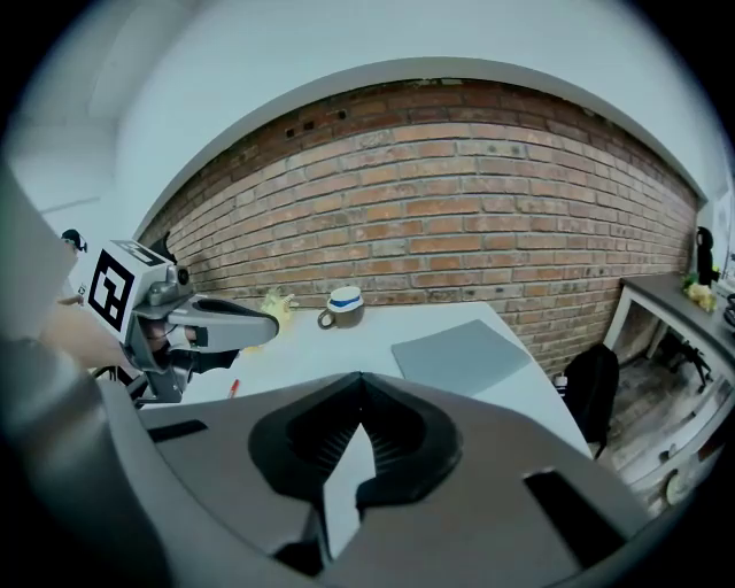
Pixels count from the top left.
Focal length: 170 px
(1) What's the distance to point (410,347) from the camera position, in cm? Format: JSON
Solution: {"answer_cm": 34.1}
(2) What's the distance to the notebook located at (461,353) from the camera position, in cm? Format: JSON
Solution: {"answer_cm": 29.6}
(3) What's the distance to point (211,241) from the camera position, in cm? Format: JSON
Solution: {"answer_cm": 71.8}
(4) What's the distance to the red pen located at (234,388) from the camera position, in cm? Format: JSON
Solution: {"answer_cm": 27.1}
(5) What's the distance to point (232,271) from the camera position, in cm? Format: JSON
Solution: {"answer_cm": 74.8}
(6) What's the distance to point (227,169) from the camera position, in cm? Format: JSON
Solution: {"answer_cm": 56.2}
